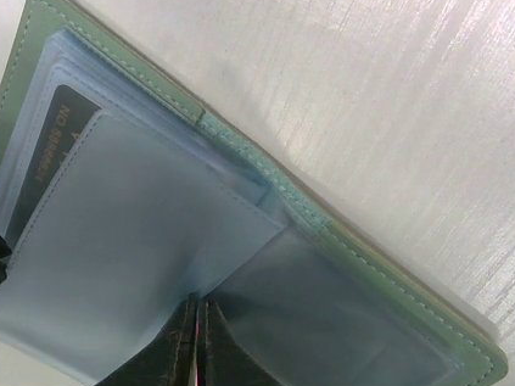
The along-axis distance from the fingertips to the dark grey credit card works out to 30 millimeters.
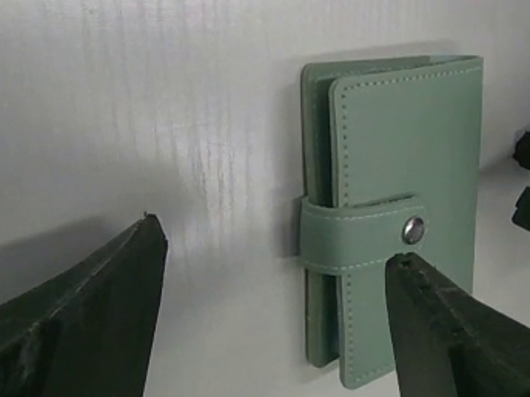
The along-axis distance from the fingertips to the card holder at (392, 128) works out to 54 millimeters.
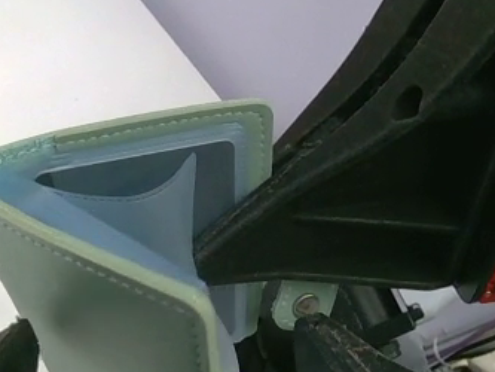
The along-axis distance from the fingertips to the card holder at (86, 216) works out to 24 millimeters.
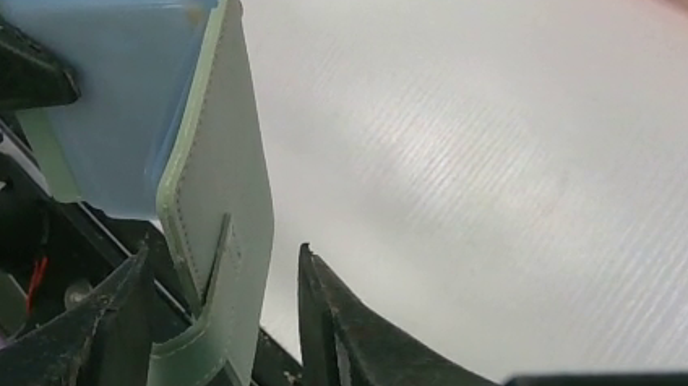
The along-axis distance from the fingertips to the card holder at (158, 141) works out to 60 millimeters.
